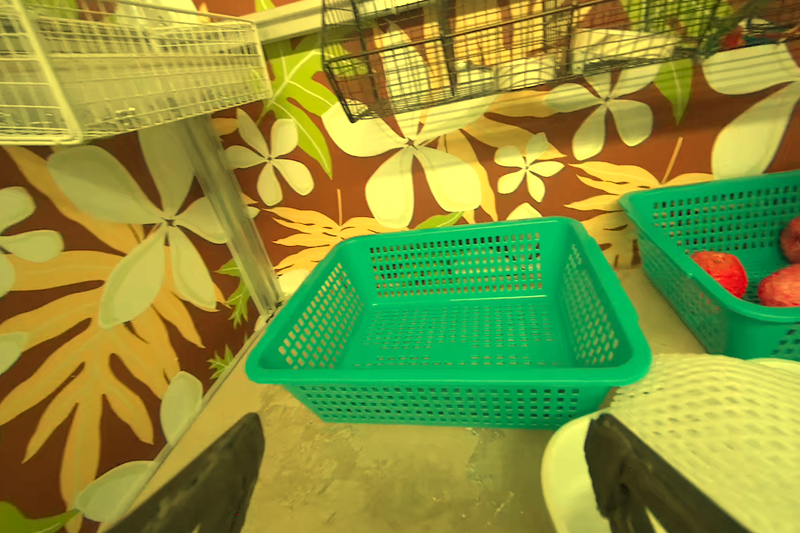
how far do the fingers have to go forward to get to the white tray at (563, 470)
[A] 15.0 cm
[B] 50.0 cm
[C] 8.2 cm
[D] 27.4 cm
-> C
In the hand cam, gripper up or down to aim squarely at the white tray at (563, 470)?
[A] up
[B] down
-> B
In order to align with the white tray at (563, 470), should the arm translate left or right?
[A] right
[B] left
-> A
